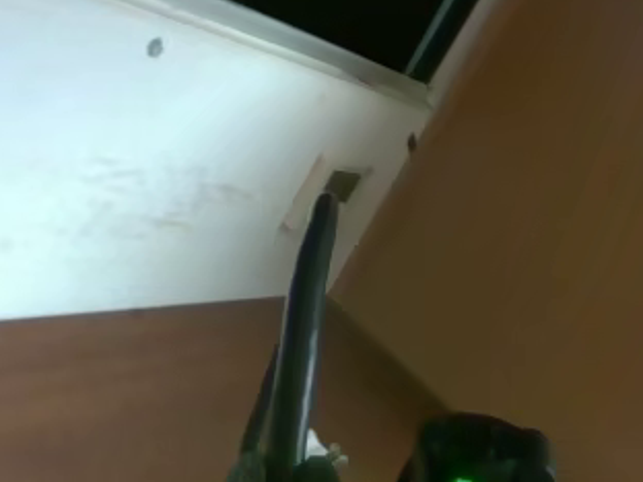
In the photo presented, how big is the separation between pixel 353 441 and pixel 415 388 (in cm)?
25.1

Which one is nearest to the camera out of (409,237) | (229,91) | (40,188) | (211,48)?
(40,188)

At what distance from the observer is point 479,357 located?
1.06 m

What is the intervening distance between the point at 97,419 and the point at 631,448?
70.9 centimetres

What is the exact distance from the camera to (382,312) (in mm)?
1164

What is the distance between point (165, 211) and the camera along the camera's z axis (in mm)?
786

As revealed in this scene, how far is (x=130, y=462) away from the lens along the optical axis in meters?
0.63

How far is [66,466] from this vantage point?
23.23 inches

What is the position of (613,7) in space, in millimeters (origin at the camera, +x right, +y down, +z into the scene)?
(395, -318, 928)

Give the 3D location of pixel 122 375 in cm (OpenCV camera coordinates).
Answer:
(-22.3, 15.1, 73.6)

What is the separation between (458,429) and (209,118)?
49.4cm

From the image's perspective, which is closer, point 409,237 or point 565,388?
point 565,388

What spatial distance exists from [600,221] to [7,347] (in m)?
0.78

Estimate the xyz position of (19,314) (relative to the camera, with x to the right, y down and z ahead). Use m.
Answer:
(-0.332, 0.080, 0.719)

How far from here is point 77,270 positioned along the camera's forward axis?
74.4cm

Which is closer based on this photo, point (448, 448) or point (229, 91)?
point (448, 448)

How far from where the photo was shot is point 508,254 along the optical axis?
102.7cm

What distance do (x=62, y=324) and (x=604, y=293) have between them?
717 mm

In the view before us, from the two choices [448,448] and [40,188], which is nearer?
[448,448]

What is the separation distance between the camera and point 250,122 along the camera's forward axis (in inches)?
31.32

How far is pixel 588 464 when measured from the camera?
0.96 m

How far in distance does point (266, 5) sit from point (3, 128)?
35.2 cm

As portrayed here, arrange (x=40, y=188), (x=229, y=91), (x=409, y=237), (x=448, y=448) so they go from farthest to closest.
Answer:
1. (x=409, y=237)
2. (x=229, y=91)
3. (x=40, y=188)
4. (x=448, y=448)
